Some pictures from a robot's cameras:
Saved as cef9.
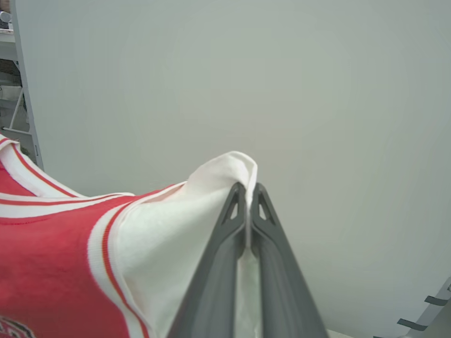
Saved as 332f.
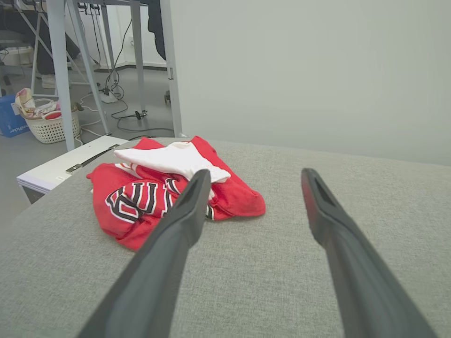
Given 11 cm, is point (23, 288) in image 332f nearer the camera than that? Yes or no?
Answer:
no
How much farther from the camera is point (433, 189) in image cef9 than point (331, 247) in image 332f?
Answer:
33.0 cm
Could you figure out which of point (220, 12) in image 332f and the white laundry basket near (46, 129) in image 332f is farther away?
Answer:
the white laundry basket near (46, 129) in image 332f
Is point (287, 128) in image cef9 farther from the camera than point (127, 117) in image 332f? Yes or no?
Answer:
no
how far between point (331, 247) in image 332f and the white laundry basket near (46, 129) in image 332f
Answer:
about 149.2 cm
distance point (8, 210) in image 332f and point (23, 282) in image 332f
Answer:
about 82.1 cm
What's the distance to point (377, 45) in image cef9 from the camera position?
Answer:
about 35.8 cm
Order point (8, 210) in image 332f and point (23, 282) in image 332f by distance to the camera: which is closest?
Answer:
point (23, 282) in image 332f
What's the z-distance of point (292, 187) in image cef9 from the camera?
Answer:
about 49.9 cm
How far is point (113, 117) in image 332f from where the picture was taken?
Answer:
about 161.0 cm
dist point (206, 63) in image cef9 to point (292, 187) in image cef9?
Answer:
about 31.5 cm
